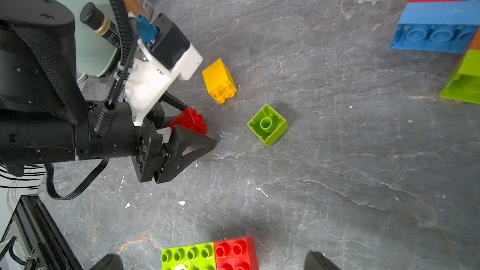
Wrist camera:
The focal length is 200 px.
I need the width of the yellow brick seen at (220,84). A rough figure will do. roughly 4 centimeters
